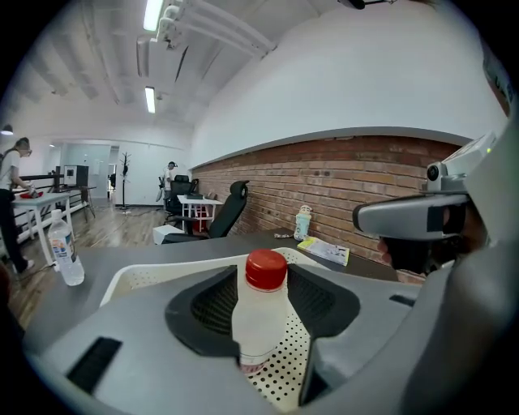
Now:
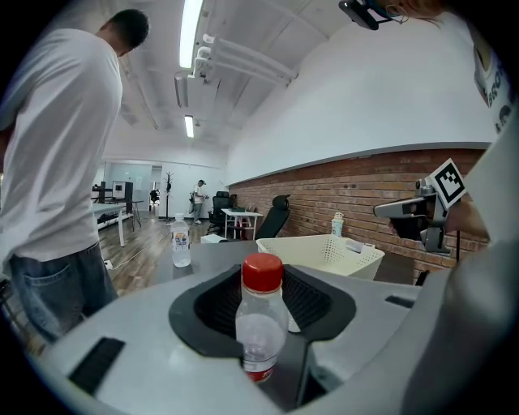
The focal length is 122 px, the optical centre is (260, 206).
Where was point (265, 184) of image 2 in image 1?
[226, 168]
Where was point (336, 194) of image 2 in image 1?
[305, 182]
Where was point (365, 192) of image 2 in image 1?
[340, 182]
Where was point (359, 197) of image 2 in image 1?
[333, 188]
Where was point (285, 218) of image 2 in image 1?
[242, 208]
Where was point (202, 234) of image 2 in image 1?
[158, 224]
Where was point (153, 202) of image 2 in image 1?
[112, 187]
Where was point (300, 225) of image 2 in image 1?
[261, 218]
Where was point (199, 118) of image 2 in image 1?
[162, 91]
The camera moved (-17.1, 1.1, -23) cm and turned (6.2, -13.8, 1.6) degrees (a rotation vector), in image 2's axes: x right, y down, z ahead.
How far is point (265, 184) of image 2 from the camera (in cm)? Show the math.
In image 1: (226, 168)
Lens distortion: small
Without the rotation = (226, 168) rotated by (-6.2, 13.8, -1.6) degrees = (256, 184)
Shift in x = 256 - 265 = -9 px, too small to triangulate
Depth ≈ 214.0 cm
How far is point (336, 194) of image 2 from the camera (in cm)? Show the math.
In image 1: (305, 182)
Lens distortion: too large to triangulate
Depth ≈ 98.5 cm
